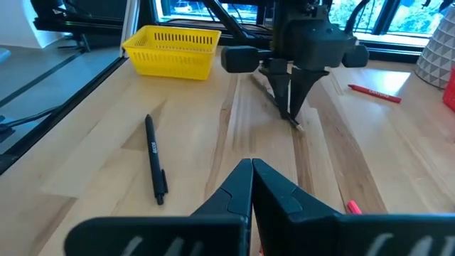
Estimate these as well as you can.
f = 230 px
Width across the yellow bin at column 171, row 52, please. 5.8 inches
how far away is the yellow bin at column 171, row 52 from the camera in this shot 14.7 inches
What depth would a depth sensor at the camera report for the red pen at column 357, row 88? 16.2 inches
